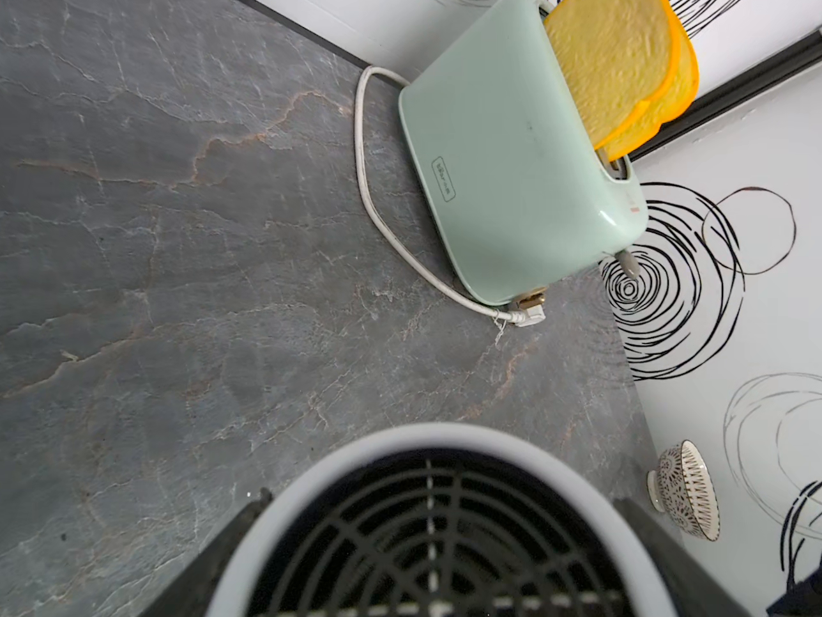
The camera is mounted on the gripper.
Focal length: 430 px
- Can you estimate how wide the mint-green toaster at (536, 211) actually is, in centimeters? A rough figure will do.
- 15 cm
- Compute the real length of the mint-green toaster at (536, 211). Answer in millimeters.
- 217 mm
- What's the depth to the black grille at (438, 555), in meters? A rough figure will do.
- 0.07 m
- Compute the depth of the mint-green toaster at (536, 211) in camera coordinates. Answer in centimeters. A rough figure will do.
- 35 cm
